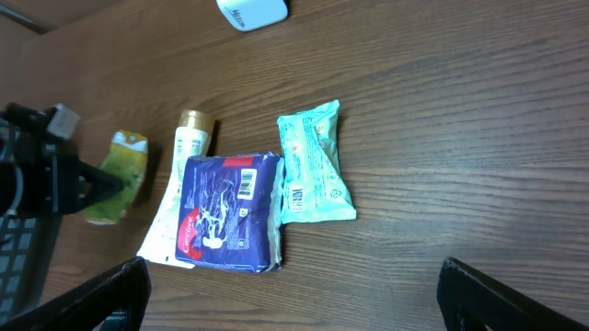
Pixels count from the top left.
Which way, left or right, should the view swing so the shot moves off the mint-green packet at <317, 200> and onto the purple pack? Left.
If I poke the left side of the white squeeze tube, as seen in the image, does it move closer to the mint-green packet at <317, 200>? Yes.
Right or left: which direction should I push the white squeeze tube to widen its gap from the photo's centre line? Left.
